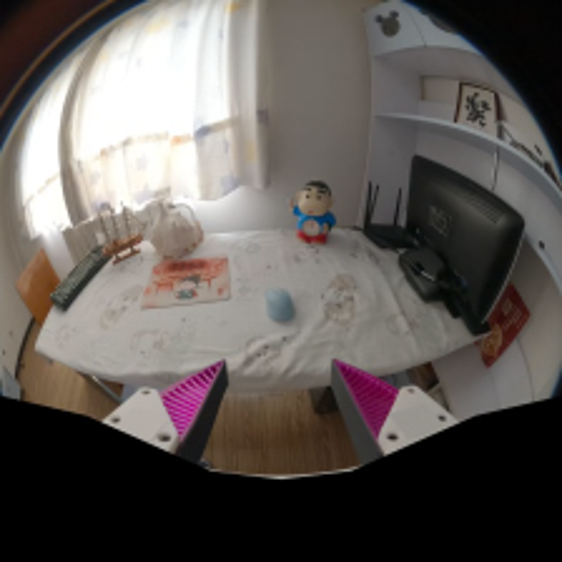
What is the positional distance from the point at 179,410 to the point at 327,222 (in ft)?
2.33

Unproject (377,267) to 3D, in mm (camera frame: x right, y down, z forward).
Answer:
(314, -42, 669)

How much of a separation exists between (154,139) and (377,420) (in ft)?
3.66

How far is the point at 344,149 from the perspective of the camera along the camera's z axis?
2.736 ft

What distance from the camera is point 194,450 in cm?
6.8

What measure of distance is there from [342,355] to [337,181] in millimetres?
808

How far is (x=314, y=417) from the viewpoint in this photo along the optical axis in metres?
0.97

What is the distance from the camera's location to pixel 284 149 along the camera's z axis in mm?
831

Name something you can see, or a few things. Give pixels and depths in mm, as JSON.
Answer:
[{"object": "monitor", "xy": [465, 239], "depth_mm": 401}, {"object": "pale blue mouse", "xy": [279, 307], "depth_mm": 491}, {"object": "orange booklet", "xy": [186, 282], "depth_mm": 594}]

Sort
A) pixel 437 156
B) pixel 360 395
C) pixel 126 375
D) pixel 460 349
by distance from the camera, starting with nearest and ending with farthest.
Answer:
pixel 360 395
pixel 126 375
pixel 460 349
pixel 437 156

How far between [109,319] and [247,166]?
0.79m

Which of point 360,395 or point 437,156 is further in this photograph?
point 437,156

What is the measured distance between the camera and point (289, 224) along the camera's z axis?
1063 millimetres

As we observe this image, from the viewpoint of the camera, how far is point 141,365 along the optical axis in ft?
1.24

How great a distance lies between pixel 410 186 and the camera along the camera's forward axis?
0.63 meters

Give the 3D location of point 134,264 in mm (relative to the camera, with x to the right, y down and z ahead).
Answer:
(-522, -55, 651)

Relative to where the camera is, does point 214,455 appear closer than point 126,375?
No

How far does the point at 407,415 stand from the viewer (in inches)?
2.82
